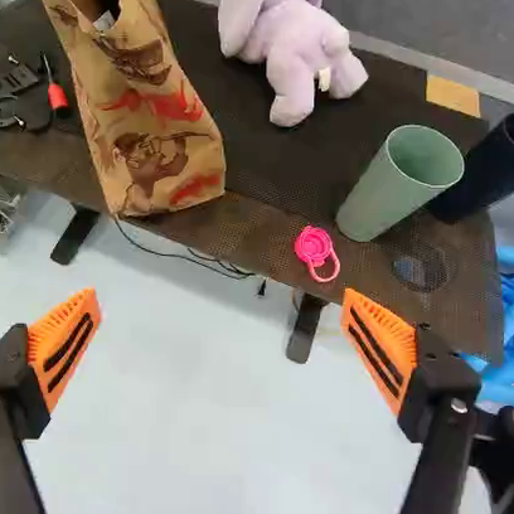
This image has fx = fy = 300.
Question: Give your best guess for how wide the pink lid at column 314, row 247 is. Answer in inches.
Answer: 2.0 inches

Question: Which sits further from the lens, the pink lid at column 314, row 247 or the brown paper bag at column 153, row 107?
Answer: The pink lid

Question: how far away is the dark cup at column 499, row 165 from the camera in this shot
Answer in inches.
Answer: 15.8 inches

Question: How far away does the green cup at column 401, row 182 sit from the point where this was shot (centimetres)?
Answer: 34.6 centimetres

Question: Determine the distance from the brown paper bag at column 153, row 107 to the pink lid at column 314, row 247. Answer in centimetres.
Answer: 30.5 centimetres

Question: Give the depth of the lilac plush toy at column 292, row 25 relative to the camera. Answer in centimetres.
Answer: 51.7 centimetres

